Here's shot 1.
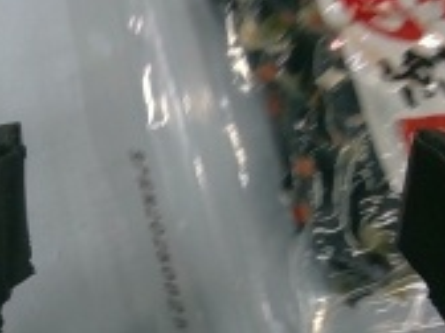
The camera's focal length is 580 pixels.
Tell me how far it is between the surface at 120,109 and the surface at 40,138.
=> 23 mm or so.
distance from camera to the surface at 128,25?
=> 163 mm or so.
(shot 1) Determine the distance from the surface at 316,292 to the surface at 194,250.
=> About 30 mm apart.
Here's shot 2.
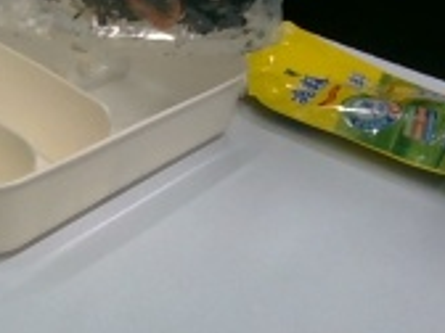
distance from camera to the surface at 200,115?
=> That's 360 mm.
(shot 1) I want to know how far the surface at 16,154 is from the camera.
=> 90 mm or so.
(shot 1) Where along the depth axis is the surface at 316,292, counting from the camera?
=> I'd estimate 140 mm.
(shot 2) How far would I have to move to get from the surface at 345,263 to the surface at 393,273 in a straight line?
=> Approximately 26 mm.
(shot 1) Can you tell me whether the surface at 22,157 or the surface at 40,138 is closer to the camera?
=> It's the surface at 22,157.
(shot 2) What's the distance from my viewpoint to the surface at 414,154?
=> That's 410 mm.
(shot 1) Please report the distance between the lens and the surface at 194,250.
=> 138 mm, roughly.
